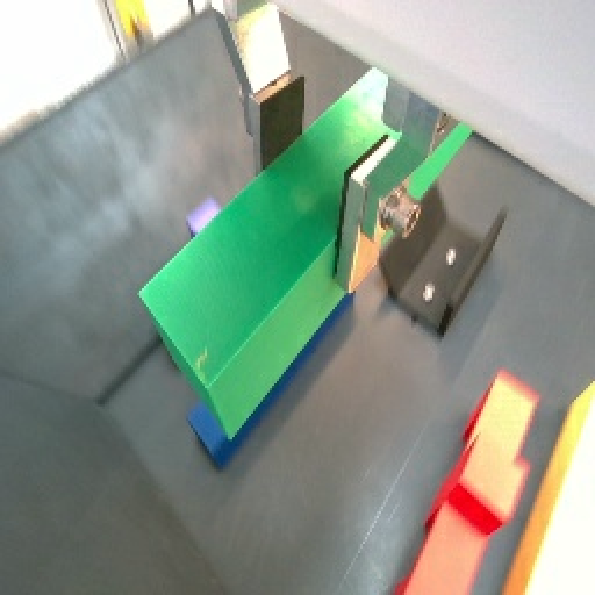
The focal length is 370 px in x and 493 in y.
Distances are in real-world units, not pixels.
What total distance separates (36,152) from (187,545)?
30.3 cm

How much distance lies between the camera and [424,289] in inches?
15.98

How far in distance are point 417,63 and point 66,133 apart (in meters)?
0.39

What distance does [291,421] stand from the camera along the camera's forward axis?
354mm

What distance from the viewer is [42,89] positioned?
40.3cm

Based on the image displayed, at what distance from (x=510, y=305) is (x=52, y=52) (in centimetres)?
54.6

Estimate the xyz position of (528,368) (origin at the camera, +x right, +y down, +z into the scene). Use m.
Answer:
(0.240, 0.052, 0.362)

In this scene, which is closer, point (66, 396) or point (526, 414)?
point (526, 414)

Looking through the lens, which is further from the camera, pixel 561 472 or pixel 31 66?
pixel 31 66

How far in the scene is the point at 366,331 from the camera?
0.39 meters

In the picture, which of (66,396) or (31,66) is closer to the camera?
(66,396)

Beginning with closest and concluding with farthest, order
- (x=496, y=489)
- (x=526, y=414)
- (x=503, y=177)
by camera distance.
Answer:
(x=496, y=489)
(x=526, y=414)
(x=503, y=177)

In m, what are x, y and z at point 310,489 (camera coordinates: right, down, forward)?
(0.018, 0.127, 0.325)

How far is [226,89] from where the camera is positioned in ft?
1.46

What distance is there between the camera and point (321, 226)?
0.463 feet

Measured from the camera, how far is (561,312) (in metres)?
0.39

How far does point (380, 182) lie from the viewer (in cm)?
11.7

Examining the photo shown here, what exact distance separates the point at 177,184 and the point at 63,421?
0.706 ft

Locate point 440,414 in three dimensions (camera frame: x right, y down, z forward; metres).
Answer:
(0.144, 0.083, 0.347)

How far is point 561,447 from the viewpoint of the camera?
1.023 feet

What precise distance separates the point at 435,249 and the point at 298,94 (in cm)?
32.5

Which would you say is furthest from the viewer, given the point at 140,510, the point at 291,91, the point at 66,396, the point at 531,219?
the point at 531,219

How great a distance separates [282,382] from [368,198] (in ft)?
0.85
